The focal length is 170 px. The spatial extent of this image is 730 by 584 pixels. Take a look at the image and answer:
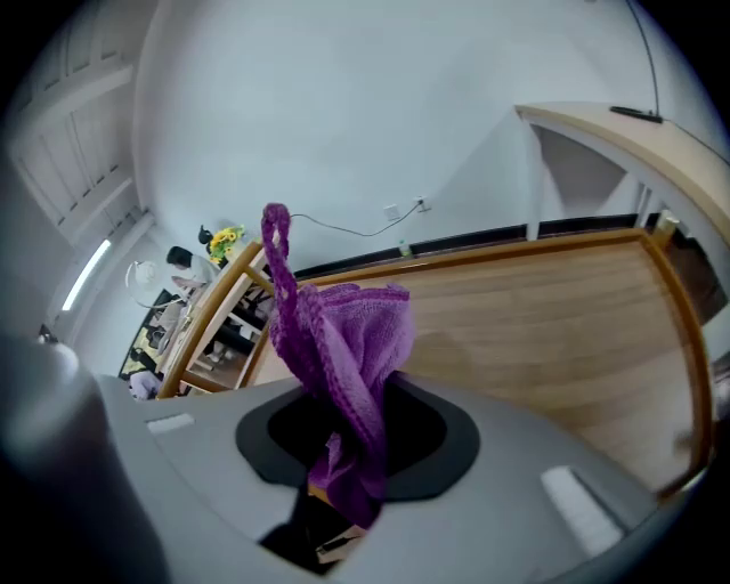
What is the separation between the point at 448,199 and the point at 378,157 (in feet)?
1.472

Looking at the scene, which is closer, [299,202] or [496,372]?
[496,372]

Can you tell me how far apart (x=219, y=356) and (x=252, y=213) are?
1961 millimetres

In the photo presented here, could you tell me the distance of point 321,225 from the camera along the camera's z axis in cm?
128.8

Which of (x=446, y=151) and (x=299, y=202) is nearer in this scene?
(x=446, y=151)

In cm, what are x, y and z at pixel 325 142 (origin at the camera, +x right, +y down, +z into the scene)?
(-21.8, -79.5, 76.8)

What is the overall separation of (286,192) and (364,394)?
140.0 centimetres

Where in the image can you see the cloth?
[341,332]

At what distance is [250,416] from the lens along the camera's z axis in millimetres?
50

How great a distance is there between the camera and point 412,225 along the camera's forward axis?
1064mm

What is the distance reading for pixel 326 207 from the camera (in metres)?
1.138

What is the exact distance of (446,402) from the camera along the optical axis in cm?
6.3

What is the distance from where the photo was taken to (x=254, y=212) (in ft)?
4.456

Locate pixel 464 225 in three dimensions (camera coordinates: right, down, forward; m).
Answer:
(0.614, -0.374, 0.936)

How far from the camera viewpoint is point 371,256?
1377mm

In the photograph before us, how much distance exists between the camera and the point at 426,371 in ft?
0.502

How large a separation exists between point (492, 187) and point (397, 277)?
0.916 meters

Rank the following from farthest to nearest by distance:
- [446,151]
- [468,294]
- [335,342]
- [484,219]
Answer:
[484,219]
[446,151]
[468,294]
[335,342]
